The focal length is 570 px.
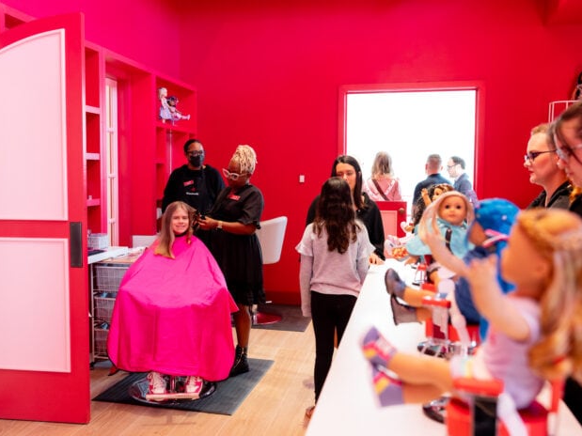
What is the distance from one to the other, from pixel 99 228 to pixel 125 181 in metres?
0.94

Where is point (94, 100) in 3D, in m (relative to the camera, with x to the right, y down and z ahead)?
(-1.42, -0.85, 4.07)

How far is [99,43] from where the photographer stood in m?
4.58

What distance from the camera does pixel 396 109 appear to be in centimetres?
701

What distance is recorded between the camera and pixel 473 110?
6241 millimetres

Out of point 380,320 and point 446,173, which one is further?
point 446,173

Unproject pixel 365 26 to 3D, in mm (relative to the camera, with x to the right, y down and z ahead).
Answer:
(760, -1959, 5856)

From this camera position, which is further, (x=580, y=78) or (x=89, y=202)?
(x=580, y=78)

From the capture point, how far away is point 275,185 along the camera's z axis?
6.13 metres

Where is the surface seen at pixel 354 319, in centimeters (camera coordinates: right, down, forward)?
(21, 34, 192)

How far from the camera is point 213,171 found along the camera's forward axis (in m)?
4.97

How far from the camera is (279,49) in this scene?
603cm

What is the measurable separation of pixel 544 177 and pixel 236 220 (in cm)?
234

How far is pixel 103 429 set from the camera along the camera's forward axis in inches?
117

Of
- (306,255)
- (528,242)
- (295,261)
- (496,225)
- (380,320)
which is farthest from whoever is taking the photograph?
(295,261)

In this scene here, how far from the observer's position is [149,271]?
338 centimetres

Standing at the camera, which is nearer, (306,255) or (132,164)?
(306,255)

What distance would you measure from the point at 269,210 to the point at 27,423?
356 centimetres

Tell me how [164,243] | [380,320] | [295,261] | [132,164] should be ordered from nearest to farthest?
1. [380,320]
2. [164,243]
3. [132,164]
4. [295,261]

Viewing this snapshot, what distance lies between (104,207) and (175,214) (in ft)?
3.60

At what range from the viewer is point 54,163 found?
2.96m

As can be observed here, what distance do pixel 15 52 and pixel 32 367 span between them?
1685mm

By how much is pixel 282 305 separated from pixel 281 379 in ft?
7.48
